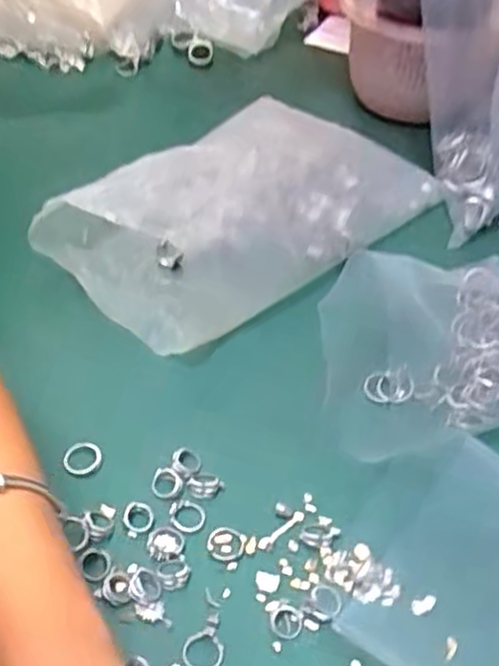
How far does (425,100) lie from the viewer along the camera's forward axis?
68.7cm

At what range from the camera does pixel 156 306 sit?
0.548m

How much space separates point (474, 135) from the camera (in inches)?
26.30

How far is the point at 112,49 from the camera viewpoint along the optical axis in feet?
2.670

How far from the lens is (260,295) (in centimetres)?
55.5

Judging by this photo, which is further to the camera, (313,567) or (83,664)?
(313,567)

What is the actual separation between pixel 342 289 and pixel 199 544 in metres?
0.173

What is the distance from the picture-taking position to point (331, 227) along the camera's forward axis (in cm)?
59.4

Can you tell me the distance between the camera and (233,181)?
56.2 centimetres

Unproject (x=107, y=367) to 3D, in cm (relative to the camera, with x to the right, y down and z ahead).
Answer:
(-10.1, 2.7, 52.1)

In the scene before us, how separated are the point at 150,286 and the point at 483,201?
10.10 inches

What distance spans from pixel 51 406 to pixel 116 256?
4.90 inches

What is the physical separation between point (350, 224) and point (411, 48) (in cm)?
15.7

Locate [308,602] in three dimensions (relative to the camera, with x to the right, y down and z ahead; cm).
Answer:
(3.2, 14.3, 37.4)

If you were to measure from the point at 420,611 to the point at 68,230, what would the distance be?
1.242 feet

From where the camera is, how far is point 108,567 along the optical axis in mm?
378

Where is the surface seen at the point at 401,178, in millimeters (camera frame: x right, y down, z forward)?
(114, -111, 638)

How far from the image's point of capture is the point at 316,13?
83.1cm

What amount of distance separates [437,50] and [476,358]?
27.6 centimetres
